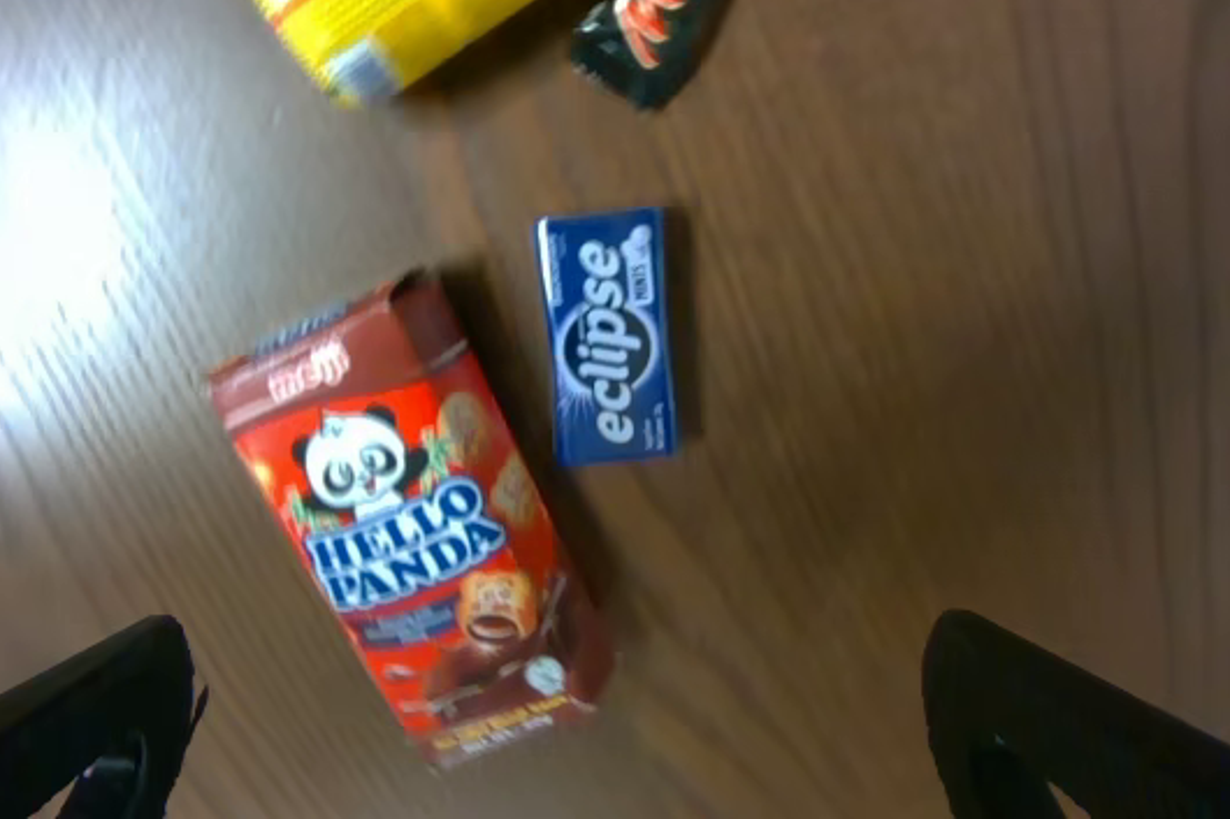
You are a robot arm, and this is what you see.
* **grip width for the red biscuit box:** 7.2 centimetres
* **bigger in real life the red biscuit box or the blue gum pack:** the red biscuit box
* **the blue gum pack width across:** 3.6 centimetres
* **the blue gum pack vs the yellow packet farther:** the blue gum pack
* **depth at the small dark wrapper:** 21.2 centimetres
